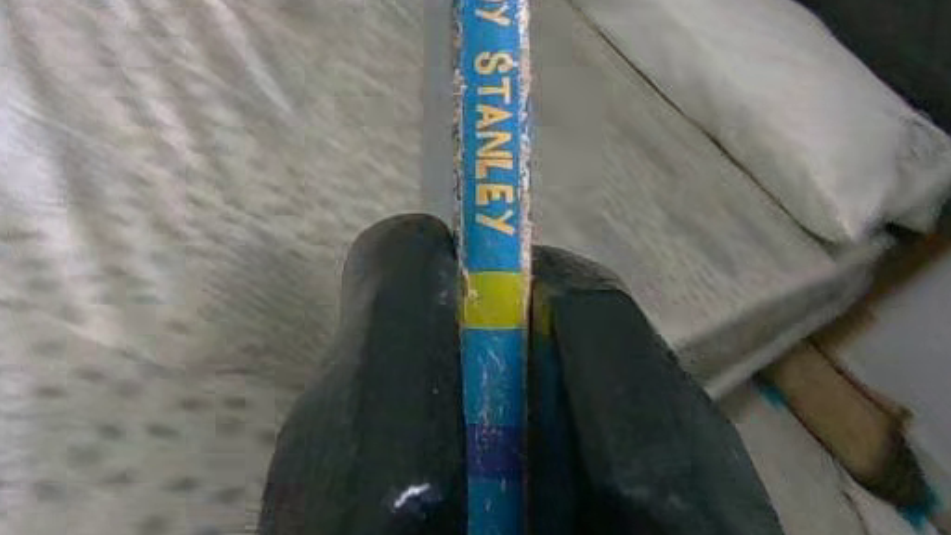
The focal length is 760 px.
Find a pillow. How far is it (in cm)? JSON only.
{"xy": [740, 56], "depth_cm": 95.2}
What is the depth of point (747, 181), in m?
0.91
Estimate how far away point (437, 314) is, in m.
0.07
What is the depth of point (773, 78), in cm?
93.2
